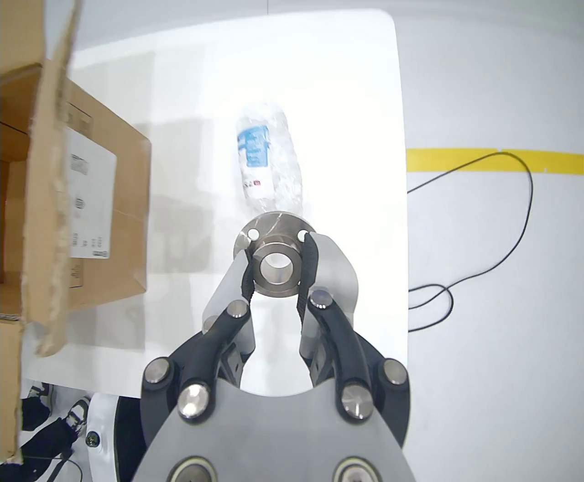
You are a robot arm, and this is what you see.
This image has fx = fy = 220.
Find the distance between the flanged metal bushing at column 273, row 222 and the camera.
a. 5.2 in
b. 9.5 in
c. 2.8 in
a.

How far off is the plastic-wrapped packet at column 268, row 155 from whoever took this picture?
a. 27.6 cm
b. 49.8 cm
a.

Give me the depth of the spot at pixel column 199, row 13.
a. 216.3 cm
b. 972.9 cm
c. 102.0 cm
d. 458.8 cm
c.

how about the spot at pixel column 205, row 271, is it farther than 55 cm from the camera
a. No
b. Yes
a.

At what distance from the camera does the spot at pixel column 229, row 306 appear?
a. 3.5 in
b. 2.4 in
a.

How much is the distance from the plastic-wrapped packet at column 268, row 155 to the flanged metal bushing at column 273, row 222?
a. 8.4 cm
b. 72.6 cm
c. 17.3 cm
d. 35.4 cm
c.

